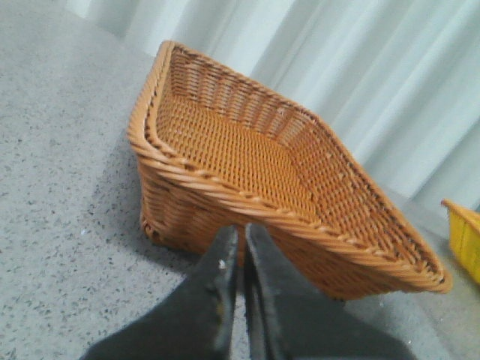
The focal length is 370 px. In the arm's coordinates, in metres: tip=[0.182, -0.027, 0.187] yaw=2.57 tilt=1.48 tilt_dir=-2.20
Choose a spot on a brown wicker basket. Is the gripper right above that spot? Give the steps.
Brown wicker basket: pixel (247, 160)
Spot straight below the gripper: below the picture
Gap right in the picture ≈ 0.058 m
Gap up in the picture ≈ 0.265 m
Picture right, in the arm's axes = (cos(yaw), sin(yaw)) = (cos(2.57), sin(2.57)) = (-0.841, 0.541)
Picture up, in the arm's axes = (-sin(yaw), cos(yaw)) = (-0.541, -0.841)
Move = gap right × picture right + gap up × picture up = 0.058 × (-0.841, 0.541) + 0.265 × (-0.541, -0.841) = (-0.192, -0.191) m
Goal = tip + move = (0.182, -0.027) + (-0.192, -0.191) = (-0.010, -0.218) m
Distance to move = √((-0.192)² + (-0.191)²) = 0.271 m
Lined up (within 0.02 m)? 0.271 ≥ 0.02, so no
